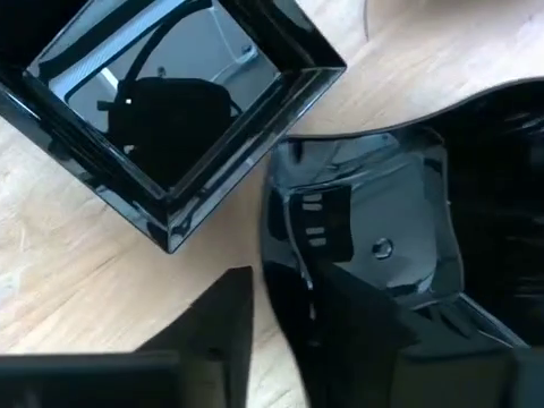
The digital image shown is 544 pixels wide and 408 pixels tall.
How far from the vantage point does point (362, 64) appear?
111 millimetres

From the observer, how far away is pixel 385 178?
11.7cm

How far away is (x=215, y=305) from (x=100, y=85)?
65 millimetres

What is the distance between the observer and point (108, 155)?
9.4 centimetres

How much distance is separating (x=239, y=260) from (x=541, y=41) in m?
0.122

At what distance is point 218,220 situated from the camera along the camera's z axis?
0.346 feet

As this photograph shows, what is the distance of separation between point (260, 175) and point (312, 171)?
0.016 m

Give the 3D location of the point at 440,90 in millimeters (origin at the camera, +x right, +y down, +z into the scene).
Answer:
(53, -36, 120)

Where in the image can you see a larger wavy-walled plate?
(513, 194)

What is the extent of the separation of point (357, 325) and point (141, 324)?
0.064 metres

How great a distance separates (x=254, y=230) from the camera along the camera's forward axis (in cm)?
10.9

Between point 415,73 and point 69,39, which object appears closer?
point 69,39

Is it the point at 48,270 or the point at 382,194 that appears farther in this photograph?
the point at 382,194

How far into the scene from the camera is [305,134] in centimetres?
10.7

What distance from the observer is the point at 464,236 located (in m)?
0.131

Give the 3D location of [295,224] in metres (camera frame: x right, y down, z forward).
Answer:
(0.007, 0.006, 0.113)

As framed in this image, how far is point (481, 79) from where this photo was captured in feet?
0.406
